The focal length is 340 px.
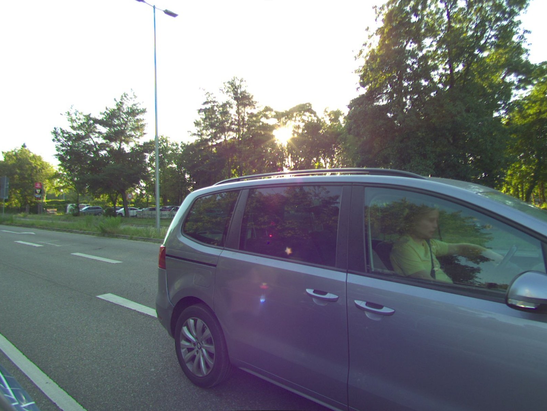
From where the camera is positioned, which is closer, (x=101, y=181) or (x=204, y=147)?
(x=101, y=181)

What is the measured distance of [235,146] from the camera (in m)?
48.4

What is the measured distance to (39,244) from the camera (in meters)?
13.6

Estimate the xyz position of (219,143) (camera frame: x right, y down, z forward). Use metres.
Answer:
(-8.17, -9.10, 51.55)

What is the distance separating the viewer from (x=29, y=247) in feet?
41.1

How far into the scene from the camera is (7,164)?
225 ft

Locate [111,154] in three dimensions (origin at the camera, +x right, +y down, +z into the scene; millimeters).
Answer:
(-18972, -5816, 39836)

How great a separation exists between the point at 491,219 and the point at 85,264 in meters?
9.18

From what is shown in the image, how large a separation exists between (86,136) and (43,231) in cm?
2117

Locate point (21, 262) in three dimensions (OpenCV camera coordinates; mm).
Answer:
(-6810, 1498, 9178)

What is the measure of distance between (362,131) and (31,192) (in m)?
69.2

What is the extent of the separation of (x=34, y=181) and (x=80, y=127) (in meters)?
40.0

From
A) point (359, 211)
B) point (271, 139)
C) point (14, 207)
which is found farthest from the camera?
point (14, 207)

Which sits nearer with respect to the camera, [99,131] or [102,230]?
[102,230]

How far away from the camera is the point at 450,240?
2818 mm

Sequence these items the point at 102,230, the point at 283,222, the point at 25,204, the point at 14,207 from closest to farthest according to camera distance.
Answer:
the point at 283,222 → the point at 102,230 → the point at 25,204 → the point at 14,207

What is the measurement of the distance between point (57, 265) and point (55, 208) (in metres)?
72.5

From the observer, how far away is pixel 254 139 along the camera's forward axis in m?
46.6

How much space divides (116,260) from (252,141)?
131 feet

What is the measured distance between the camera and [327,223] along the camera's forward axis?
85.0 inches

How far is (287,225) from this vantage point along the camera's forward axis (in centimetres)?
243

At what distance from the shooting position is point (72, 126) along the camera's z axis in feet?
134

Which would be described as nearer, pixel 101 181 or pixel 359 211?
pixel 359 211
